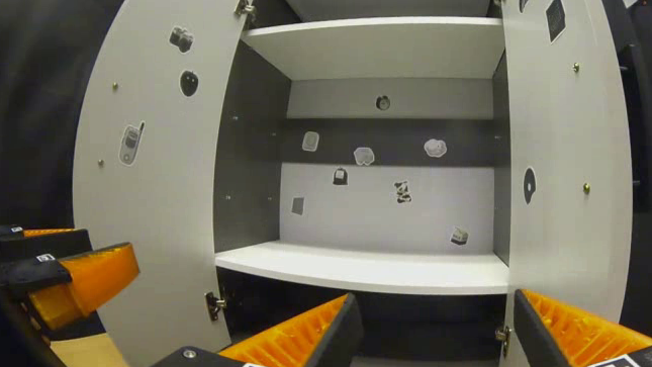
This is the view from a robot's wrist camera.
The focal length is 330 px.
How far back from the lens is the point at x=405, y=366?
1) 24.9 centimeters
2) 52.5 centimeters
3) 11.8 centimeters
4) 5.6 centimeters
2)
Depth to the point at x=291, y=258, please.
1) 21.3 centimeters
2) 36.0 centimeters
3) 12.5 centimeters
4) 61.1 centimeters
4)
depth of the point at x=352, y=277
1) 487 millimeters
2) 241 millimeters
1)
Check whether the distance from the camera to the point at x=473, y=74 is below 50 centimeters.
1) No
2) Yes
1)
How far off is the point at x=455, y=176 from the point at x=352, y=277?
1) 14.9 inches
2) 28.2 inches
1)
